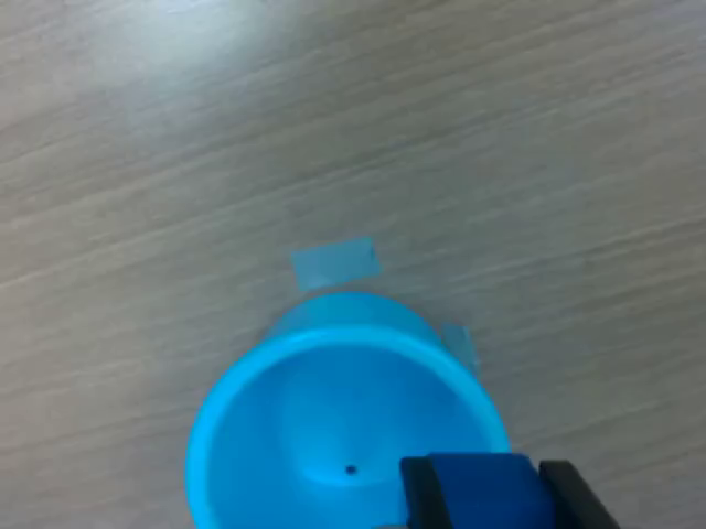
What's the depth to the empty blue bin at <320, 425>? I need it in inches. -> The camera is 10.9 inches from the empty blue bin at <320, 425>.
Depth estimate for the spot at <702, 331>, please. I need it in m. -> 0.273 metres from the camera.
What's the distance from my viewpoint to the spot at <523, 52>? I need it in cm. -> Maybe 25.1 centimetres.
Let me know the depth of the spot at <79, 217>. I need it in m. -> About 0.267 metres.
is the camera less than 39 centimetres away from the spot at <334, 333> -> Yes
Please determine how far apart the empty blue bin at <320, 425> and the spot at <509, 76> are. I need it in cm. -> I get 15.6 centimetres.
